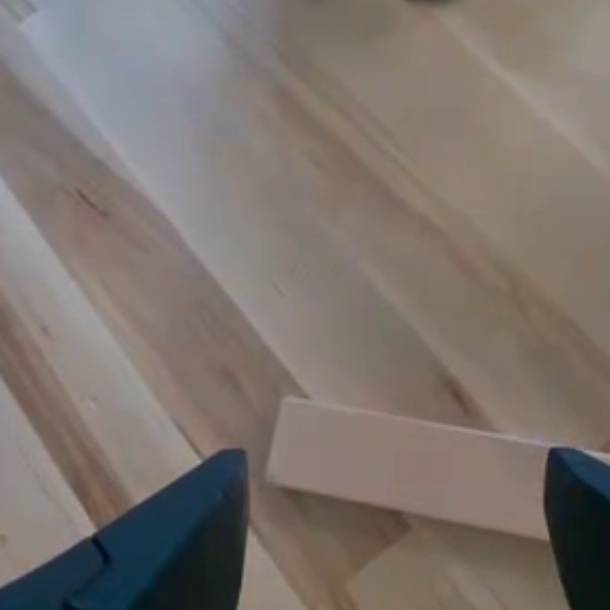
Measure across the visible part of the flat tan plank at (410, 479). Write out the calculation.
True span ≈ 3.1 cm
Endpoints: (404, 512), (421, 420)
Apparent span = √((421 − 404)² + (512 − 420)²) = 94 px
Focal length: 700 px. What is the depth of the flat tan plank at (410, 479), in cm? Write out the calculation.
Distance = focal length × true span ÷ apparent span = 700 × 3.1 ÷ 94 = 23.1 cm
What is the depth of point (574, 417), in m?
0.233
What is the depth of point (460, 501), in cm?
23.0
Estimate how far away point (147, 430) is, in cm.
25.2
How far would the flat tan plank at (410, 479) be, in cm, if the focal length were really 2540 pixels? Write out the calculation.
Distance = focal length × true span ÷ apparent span = 2540 × 3.1 ÷ 94 = 83.8 cm
